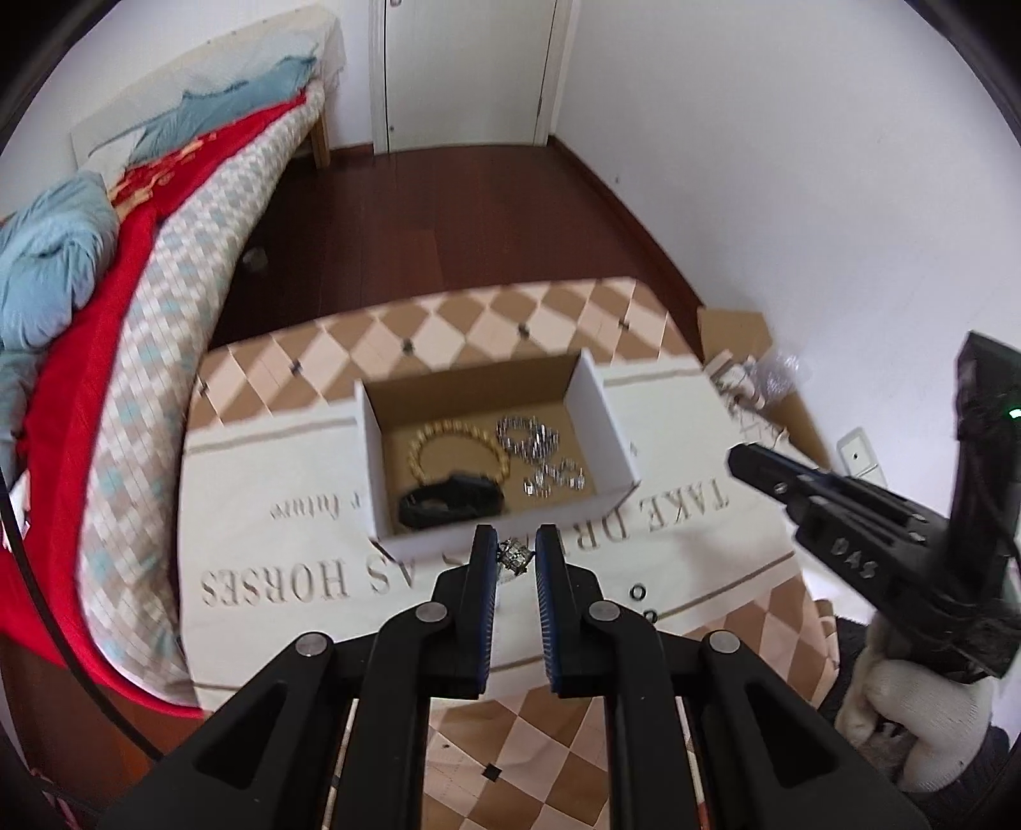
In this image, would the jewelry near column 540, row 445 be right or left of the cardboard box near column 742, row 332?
Left.

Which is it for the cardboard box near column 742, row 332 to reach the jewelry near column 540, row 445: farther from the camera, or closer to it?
Closer.

